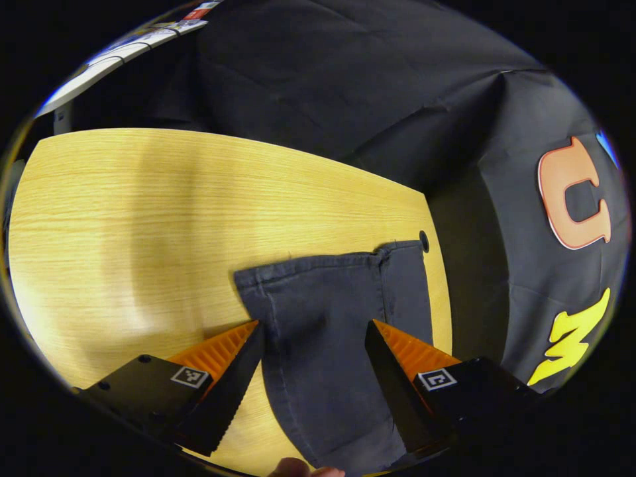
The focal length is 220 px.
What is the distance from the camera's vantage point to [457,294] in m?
0.47

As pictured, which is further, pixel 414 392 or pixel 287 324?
pixel 287 324

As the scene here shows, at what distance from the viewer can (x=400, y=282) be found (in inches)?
11.70

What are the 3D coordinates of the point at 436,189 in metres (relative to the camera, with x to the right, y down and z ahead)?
(0.326, -0.154, 0.504)

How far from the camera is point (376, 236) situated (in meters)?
0.30

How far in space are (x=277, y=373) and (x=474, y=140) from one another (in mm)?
681

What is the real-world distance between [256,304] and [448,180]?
1.889 ft

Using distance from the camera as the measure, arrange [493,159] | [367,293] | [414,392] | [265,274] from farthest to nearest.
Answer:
[493,159] → [367,293] → [265,274] → [414,392]

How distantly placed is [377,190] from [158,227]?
31.9 centimetres

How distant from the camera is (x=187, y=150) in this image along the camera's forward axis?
142 mm

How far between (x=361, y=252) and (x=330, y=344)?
12.9 cm

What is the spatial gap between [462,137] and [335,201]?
49.4 centimetres

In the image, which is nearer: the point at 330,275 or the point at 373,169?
the point at 330,275

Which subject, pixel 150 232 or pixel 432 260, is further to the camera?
pixel 432 260

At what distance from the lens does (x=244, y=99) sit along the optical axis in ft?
1.65

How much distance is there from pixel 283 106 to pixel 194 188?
21.76 inches

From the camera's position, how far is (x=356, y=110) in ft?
1.63

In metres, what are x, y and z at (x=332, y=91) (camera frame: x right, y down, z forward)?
(0.037, -0.468, 0.456)

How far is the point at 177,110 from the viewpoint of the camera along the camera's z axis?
50.6 cm

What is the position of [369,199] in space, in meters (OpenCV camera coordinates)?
(0.078, -0.067, 0.311)

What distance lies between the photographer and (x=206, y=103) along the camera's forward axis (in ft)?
1.73

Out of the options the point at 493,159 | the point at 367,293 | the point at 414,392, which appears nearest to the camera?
the point at 414,392

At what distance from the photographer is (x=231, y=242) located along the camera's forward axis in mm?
156
